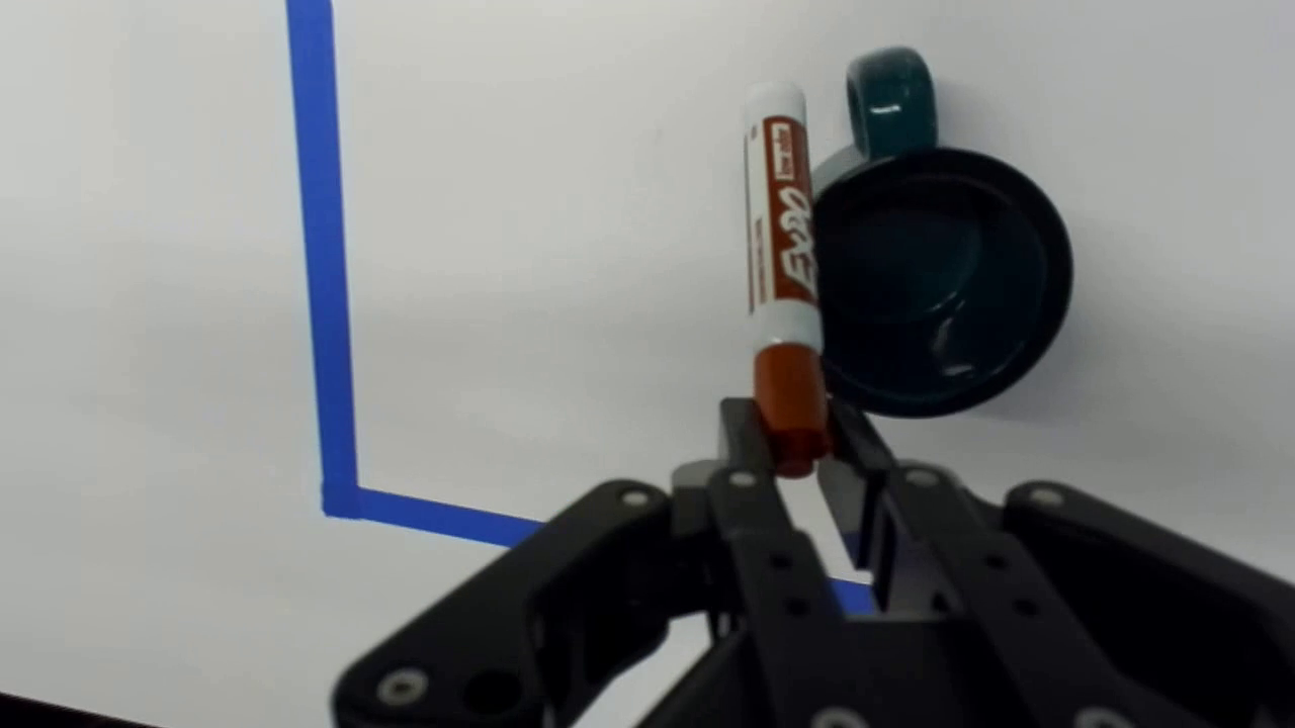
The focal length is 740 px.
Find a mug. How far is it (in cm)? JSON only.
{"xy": [942, 284], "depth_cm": 34.1}
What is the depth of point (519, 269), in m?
0.387
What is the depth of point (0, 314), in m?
0.451
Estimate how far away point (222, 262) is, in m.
0.412
